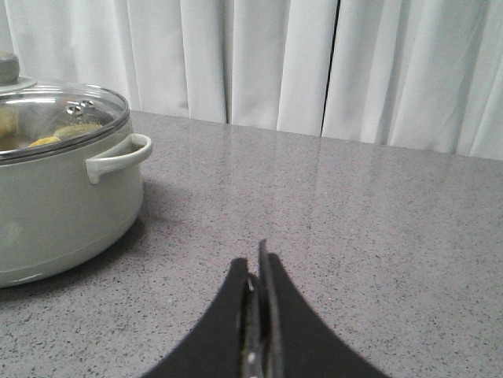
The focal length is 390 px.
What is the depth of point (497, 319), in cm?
35.7
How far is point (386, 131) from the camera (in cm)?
74.0
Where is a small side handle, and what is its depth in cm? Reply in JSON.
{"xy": [119, 156], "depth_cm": 37.1}
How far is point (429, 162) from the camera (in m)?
0.674
